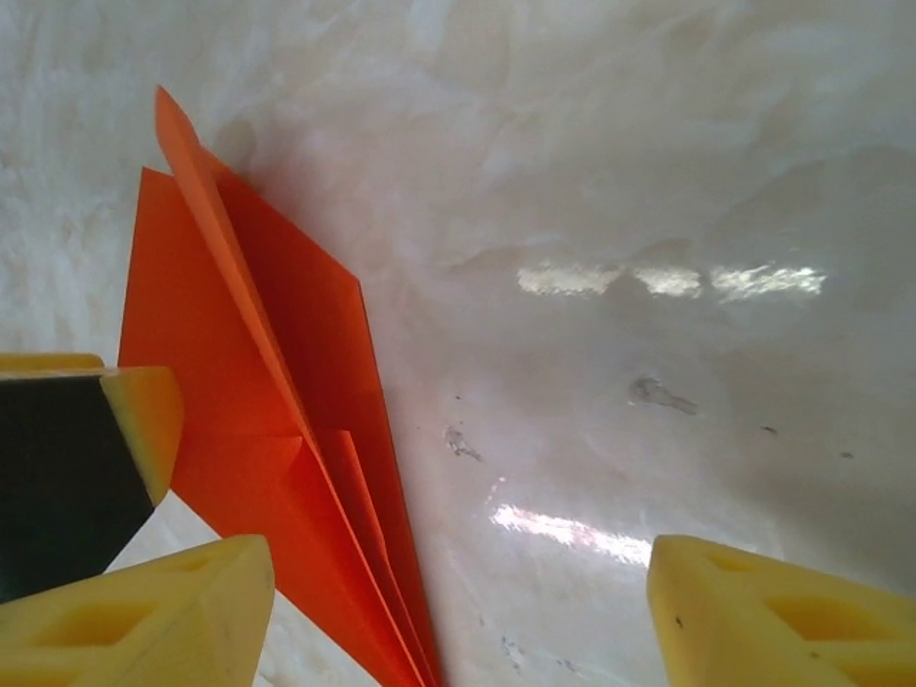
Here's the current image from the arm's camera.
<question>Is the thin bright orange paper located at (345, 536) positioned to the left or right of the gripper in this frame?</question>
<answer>Left</answer>
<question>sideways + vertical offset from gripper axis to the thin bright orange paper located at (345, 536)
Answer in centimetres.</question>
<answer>Left 3.3 cm, down 4.8 cm</answer>
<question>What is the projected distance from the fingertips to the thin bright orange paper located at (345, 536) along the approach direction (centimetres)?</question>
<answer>5.5 cm</answer>
